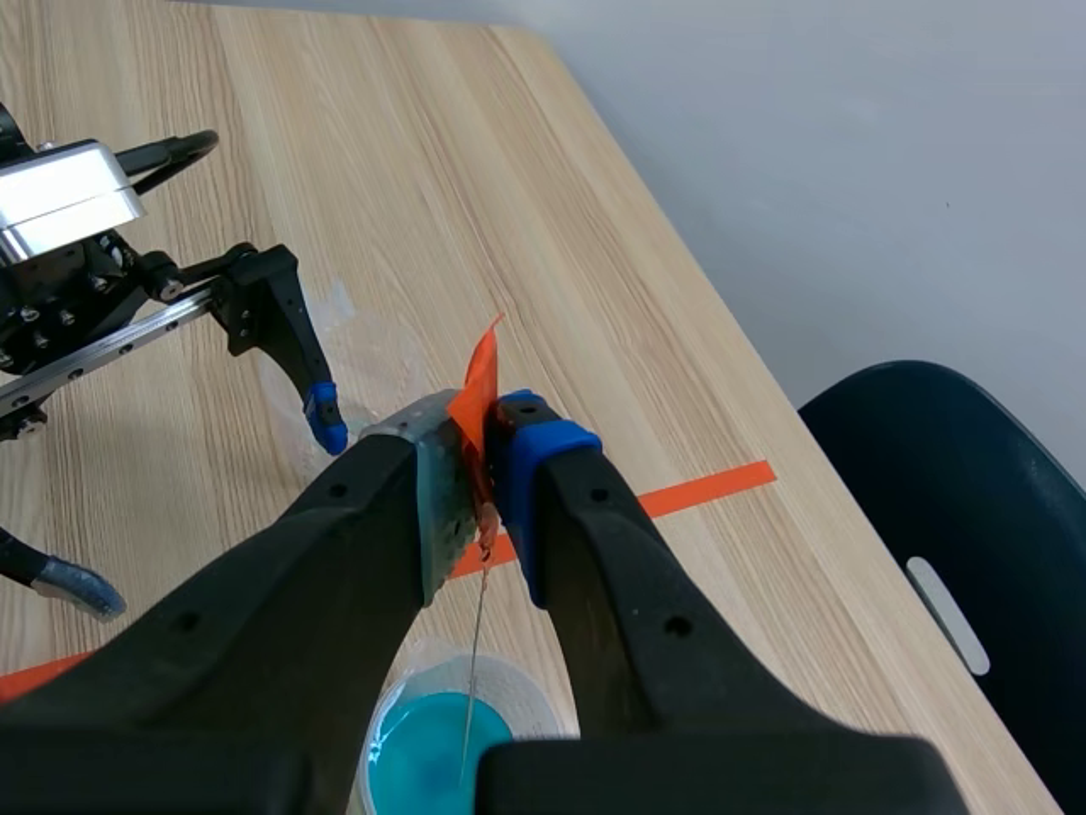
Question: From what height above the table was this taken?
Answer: 42.5 centimetres

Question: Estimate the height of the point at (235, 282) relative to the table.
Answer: 19.8 centimetres

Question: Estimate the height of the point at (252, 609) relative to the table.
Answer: 35.5 centimetres

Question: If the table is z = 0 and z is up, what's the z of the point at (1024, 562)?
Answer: 3.5 centimetres

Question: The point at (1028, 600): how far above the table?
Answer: 2.2 centimetres

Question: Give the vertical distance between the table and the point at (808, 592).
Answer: 0.0 centimetres

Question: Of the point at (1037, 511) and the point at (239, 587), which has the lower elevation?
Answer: the point at (1037, 511)

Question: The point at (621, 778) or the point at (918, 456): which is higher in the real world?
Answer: the point at (621, 778)

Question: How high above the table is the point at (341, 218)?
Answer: 0.0 centimetres

